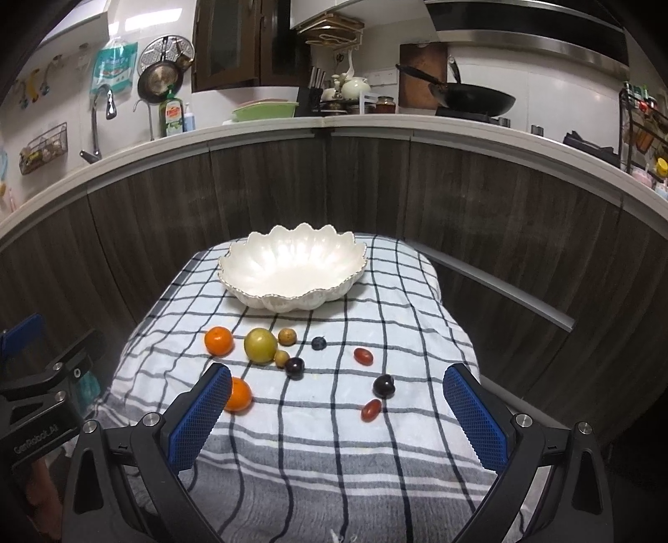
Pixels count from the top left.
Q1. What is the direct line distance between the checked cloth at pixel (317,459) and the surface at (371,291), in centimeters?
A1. 31.7cm

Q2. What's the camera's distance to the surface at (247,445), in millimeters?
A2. 235mm

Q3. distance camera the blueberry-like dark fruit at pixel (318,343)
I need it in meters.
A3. 0.360m

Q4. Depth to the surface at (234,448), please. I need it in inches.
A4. 9.2in

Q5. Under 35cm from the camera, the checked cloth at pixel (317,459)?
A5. Yep

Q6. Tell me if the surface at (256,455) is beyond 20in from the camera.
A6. Nope

